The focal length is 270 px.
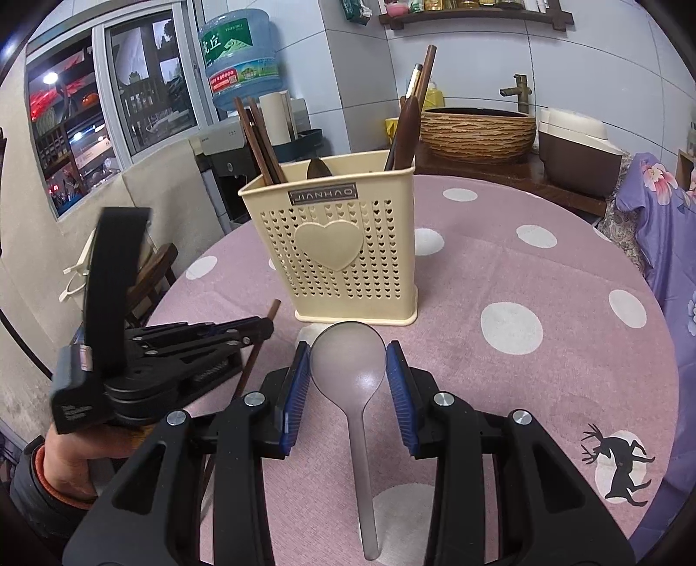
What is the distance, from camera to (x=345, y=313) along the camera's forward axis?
0.271 meters

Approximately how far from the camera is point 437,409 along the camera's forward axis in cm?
7.3

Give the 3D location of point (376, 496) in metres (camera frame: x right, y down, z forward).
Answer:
(0.019, 0.149, 0.140)

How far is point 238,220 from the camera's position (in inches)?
39.98

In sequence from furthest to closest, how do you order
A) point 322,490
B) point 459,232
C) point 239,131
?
1. point 239,131
2. point 459,232
3. point 322,490

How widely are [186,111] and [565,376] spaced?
4.297ft

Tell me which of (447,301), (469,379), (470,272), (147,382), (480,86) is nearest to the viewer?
(147,382)

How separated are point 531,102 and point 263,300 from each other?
3.553 feet

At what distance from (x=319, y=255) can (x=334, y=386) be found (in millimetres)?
130

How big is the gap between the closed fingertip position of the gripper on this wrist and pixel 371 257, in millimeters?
107

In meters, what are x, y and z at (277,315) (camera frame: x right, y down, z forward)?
(-0.084, 0.040, 0.304)

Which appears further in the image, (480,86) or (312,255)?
(480,86)

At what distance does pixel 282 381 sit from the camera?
0.091 metres

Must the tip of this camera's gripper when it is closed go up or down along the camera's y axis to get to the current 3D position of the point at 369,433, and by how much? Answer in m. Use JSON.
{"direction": "down", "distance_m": 0.080}

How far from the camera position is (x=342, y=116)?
764 millimetres

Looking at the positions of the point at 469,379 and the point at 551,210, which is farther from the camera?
the point at 551,210

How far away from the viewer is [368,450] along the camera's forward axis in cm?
17.1

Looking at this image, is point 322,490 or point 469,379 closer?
point 322,490

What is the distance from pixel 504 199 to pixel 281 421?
1.729 ft

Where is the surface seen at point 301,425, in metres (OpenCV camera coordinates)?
(-0.039, 0.118, 0.196)

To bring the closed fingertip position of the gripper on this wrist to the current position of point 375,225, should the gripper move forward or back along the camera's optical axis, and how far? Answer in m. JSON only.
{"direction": "forward", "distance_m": 0.065}

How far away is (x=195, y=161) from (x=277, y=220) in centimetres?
93.9

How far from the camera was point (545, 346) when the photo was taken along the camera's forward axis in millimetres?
199

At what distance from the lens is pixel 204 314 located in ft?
1.090

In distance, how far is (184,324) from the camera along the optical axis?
18.5cm

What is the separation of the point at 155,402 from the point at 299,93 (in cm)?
101.2

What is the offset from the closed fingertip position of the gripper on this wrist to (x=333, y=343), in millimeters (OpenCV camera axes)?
(-8, -7, -4)
